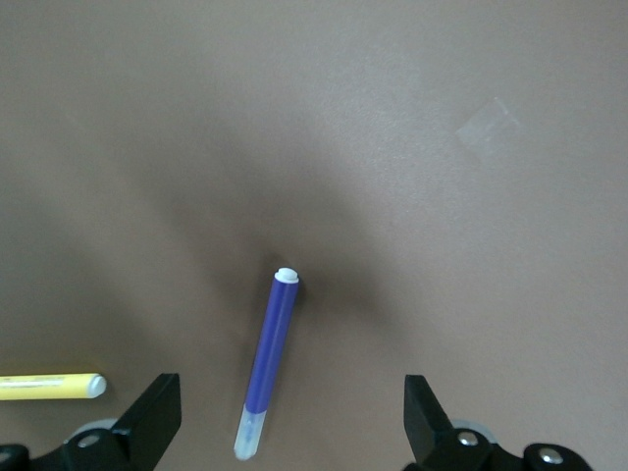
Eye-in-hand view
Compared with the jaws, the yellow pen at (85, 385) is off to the left.
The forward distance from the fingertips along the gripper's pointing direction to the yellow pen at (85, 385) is 82 mm.
